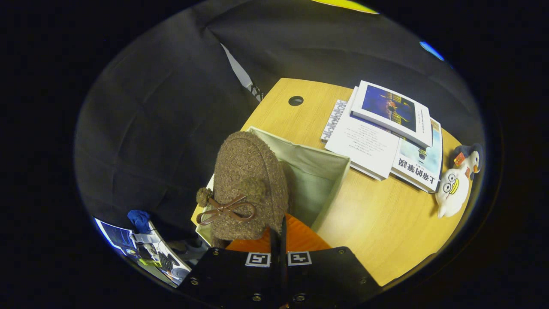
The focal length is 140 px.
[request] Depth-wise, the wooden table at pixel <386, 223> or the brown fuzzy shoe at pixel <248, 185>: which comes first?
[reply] The nearer one is the brown fuzzy shoe.
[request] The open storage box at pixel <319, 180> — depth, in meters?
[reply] Close to 0.336m.
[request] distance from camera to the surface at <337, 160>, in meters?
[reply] Somewhere near 0.206m.
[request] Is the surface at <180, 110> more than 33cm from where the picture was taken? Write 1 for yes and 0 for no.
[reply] 1
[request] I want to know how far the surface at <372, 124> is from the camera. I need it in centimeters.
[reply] Depth: 28.2cm.
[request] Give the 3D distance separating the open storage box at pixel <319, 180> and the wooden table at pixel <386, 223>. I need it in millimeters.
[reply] That's roughly 238mm.
